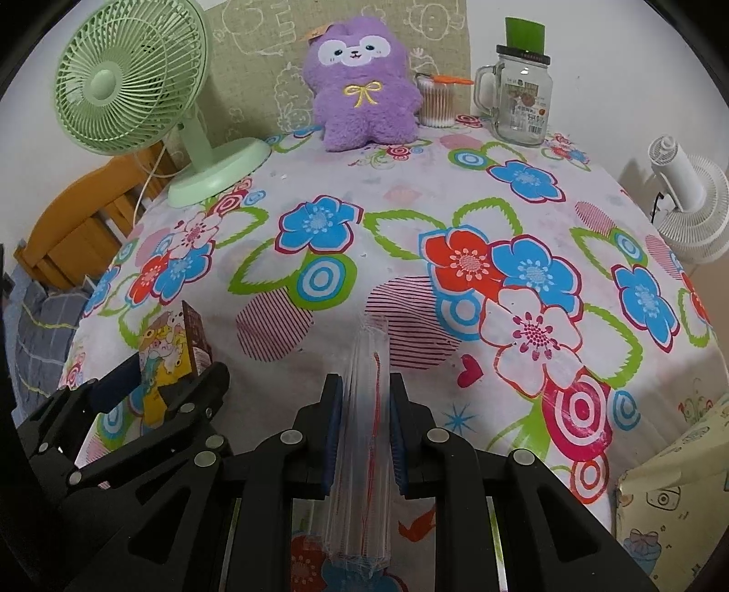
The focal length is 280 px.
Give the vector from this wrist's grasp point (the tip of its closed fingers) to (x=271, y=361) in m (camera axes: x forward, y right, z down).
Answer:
(0.027, -0.054, -0.008)

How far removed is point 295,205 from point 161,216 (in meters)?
0.23

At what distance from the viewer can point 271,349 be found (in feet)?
0.53

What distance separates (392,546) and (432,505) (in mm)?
27

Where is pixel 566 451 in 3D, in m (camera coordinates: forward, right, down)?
(0.102, 0.104, 0.071)

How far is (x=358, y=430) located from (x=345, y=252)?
13.2cm

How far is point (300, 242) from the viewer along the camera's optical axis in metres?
0.21

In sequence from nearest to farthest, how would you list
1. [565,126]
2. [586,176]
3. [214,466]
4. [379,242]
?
[214,466] < [379,242] < [586,176] < [565,126]

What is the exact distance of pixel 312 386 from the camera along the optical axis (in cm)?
14.5

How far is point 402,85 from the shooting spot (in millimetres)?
255

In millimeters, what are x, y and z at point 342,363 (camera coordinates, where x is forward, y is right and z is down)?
(151, -11, 28)

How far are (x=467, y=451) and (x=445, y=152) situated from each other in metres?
0.31

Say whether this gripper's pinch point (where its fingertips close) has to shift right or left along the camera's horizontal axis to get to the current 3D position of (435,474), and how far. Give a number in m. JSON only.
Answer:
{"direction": "right", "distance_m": 0.019}

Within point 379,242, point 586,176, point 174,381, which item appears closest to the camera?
point 174,381

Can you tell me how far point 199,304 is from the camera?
0.19 meters

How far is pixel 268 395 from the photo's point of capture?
145 mm

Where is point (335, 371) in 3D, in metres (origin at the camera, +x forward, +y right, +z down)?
(0.148, -0.014, 0.032)

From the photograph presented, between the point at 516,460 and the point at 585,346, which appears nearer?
the point at 516,460

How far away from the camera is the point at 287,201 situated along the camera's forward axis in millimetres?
252

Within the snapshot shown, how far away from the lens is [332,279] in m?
0.18

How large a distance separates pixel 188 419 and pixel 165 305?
15.5cm

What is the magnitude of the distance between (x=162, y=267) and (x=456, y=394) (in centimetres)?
28.5

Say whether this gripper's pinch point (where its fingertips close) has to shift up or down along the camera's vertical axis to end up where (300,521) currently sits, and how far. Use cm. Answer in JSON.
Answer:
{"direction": "down", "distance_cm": 6.4}

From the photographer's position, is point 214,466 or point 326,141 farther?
point 326,141

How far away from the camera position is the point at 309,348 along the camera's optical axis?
0.520 ft

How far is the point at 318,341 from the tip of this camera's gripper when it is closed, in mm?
45

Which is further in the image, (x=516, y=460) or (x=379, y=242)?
(x=379, y=242)
